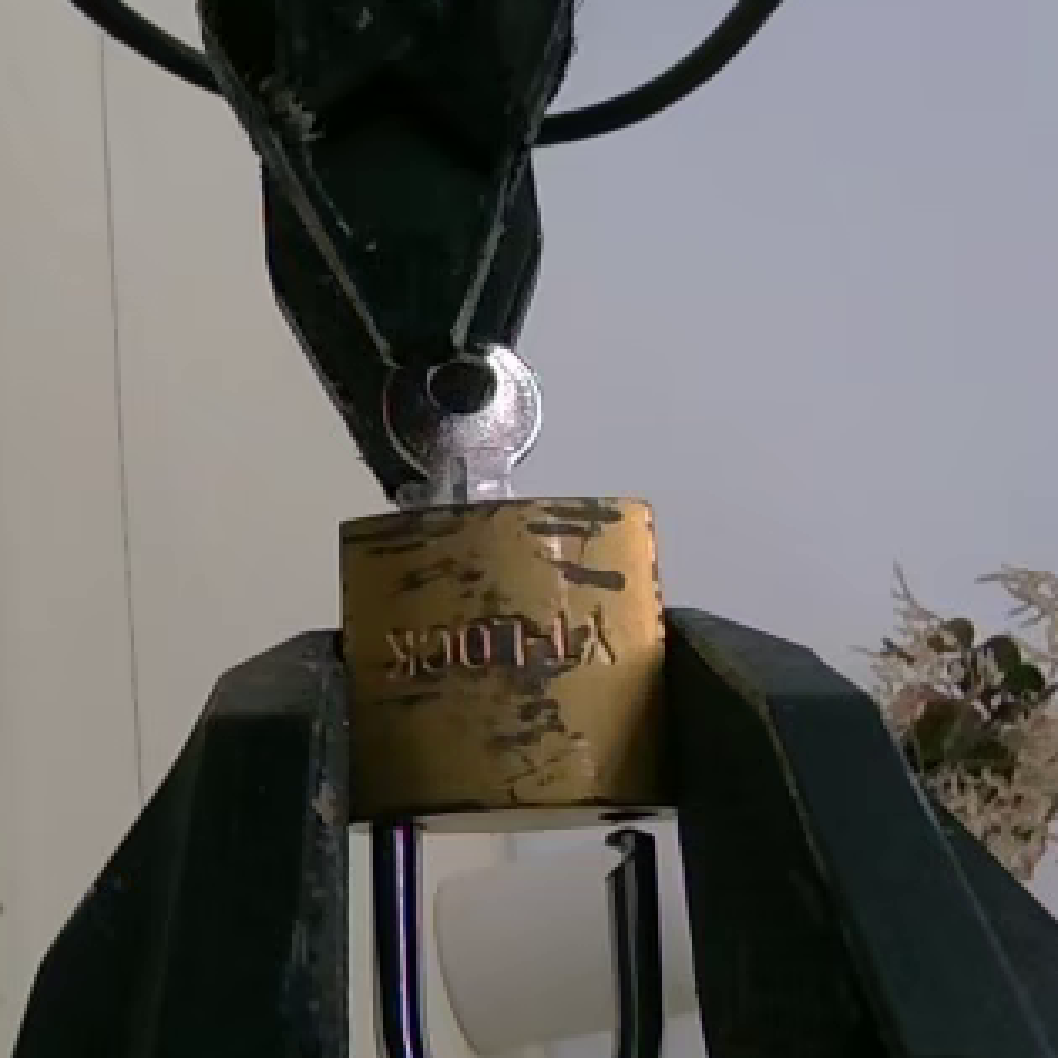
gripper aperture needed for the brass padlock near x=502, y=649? approx. 2.3 centimeters
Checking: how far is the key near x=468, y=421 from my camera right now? approx. 10.7 centimeters
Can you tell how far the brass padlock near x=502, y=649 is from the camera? approx. 9.3 centimeters
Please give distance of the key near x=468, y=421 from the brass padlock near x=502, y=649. approx. 2.2 centimeters
